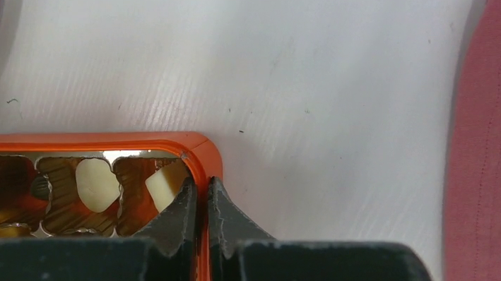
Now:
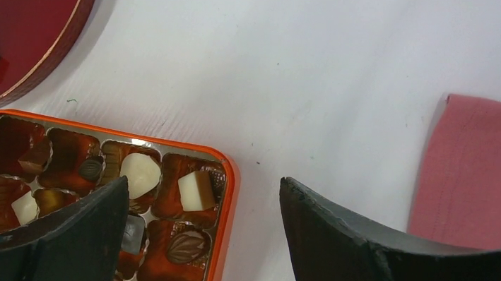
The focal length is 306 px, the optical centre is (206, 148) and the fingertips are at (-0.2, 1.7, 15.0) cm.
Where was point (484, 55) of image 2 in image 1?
out of view
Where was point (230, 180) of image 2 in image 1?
[198, 174]
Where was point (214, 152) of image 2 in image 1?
[171, 146]
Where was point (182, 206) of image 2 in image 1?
[157, 210]
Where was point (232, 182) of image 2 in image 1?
[201, 176]
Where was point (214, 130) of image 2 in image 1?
[180, 102]
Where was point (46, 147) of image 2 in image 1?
out of view
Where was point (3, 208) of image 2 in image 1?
out of view
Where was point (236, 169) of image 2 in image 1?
[208, 153]
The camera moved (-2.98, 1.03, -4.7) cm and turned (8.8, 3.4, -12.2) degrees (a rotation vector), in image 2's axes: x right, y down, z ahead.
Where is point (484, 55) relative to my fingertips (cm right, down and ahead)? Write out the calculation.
In image 1: out of view, so can't triangulate
Estimated depth: about 20.5 cm
Right of the camera: about 18.8 cm
Down from the camera: about -6.3 cm
From the fingertips = (right, down, depth) - fingertips = (18.8, -6.3, 20.5) - (-0.2, 1.7, 15.0) = (19.0, -8.0, 5.5) cm
Between the fingers? no
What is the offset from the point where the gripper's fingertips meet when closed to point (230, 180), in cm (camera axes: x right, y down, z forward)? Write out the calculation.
In image 1: (198, 174)
Lens distortion: small
With the camera's turn undone = (198, 174) rotated by (-8.8, -3.4, 12.2) degrees = (169, 218)
Disparity in x = 169 - 230 = -61 px
Pixels from centre = 169 - 206 = -37 px
Depth = (focal length * move right - pixels from centre * move ahead) / disparity = (306 * (-2.98) - (-37) * (-4.7)) / (-61) = (-911.88 - 173.9) / (-61) = -1085.78 / (-61) = 17.8 cm
Right of the camera = (x - centre x) * depth / focal length = (230 - 206) * 17.8 / 306 = 1.4 cm
Down from the camera = (y - centre y) * depth / focal length = (180 - 148) * 17.8 / 306 = 1.9 cm
From the fingertips = (right, down, depth) - fingertips = (1.4, 1.9, 17.8) - (-0.2, 1.7, 15.0) = (1.6, 0.2, 2.8) cm
Between the fingers? no
